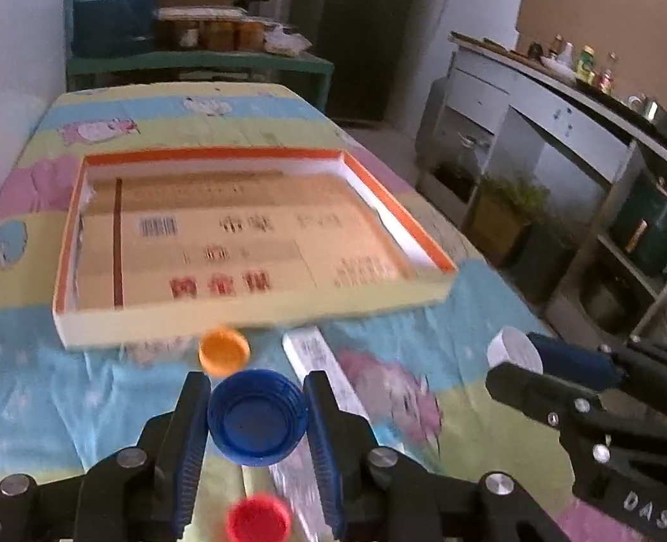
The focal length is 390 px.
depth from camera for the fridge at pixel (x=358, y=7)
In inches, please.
The depth is 72.9 in.
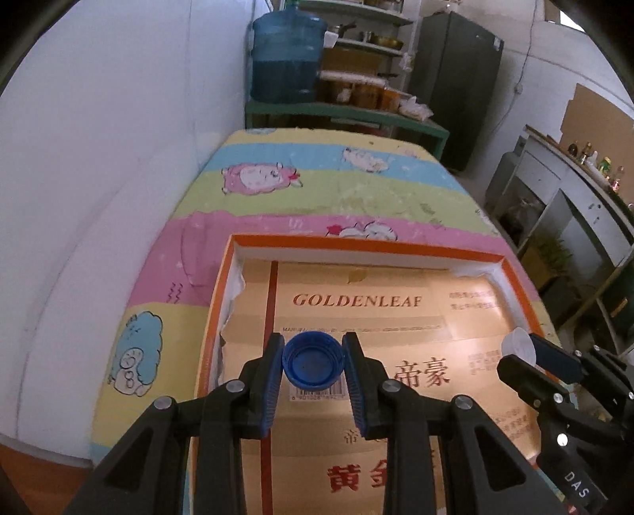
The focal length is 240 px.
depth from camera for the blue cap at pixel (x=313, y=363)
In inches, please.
The depth is 4.5 in.
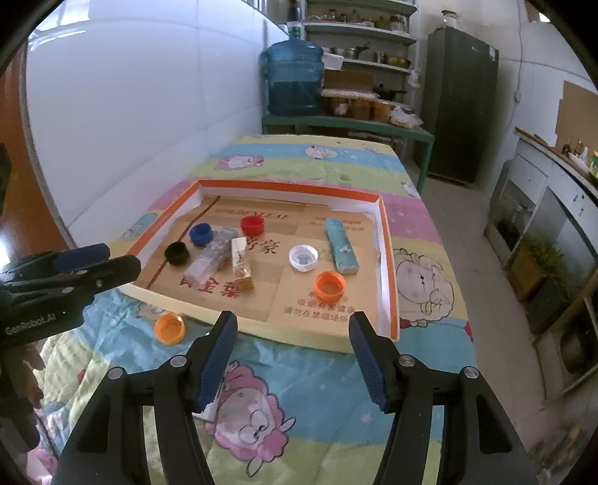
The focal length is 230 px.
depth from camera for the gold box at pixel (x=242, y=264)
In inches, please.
The depth is 9.0 in.
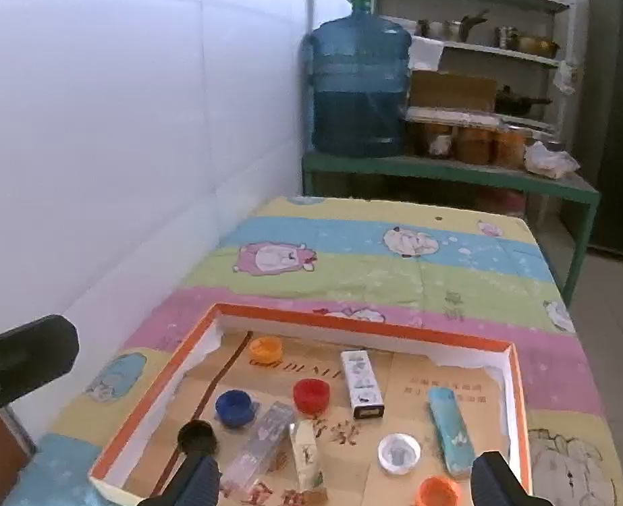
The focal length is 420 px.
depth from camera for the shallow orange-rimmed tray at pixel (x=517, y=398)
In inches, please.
The depth is 11.4 in.
